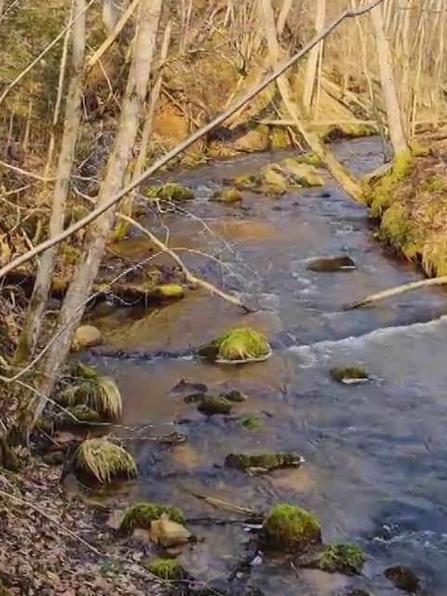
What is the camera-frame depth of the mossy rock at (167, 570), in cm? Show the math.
Edges: (146, 568), (183, 570)
Real size across the view ≈ 26.3 cm
Apparent size = √((183 - 146)² + (570 - 568)²) = 37 px
Focal length ≈ 830 px
Distance = focal length · real size / apparent size = 830 · 26.3 / 37 = 590.0 cm
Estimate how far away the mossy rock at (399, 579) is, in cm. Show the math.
Edges: (388, 567), (416, 592)
Real size across the view ≈ 27.5 cm
Apparent size = √((416 - 388)² + (592 - 567)²) = 38 px
Distance = focal length · real size / apparent size = 830 · 27.5 / 38 = 600.7 cm
